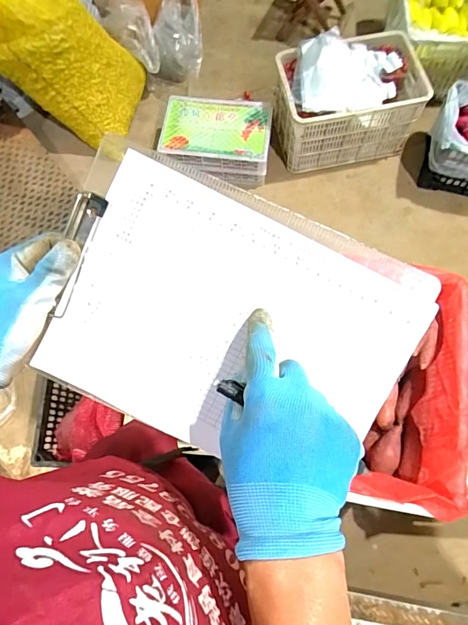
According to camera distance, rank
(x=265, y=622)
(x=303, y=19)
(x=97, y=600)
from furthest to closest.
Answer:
(x=303, y=19) → (x=265, y=622) → (x=97, y=600)

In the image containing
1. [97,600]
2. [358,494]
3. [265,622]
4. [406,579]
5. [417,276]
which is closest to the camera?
[97,600]

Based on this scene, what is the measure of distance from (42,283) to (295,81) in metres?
1.458

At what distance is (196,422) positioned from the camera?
1.176 feet

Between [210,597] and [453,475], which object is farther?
[453,475]

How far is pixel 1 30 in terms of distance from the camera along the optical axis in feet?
4.796

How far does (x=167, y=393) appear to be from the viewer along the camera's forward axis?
14.13 inches

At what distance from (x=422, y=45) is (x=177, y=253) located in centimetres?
169.3

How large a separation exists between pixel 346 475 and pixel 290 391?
0.218ft

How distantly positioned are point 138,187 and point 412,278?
0.243 meters

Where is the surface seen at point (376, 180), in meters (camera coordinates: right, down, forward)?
(0.607, -0.562, 1.681)

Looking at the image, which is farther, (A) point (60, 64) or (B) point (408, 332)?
(A) point (60, 64)

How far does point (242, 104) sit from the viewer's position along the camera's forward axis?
165.4cm

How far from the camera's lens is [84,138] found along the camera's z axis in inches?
71.32

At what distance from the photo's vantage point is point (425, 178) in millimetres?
1652

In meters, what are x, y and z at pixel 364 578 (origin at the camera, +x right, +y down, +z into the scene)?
(0.411, 0.836, 1.245)

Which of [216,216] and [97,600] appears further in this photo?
[216,216]

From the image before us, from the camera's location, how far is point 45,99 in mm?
1593

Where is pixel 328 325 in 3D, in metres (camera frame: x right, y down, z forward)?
(0.082, 0.012, 0.340)

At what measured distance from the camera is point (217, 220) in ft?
1.103

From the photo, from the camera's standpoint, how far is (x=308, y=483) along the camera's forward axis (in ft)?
0.833

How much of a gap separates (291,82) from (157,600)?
1.631 m

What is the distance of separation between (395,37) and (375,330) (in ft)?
5.331
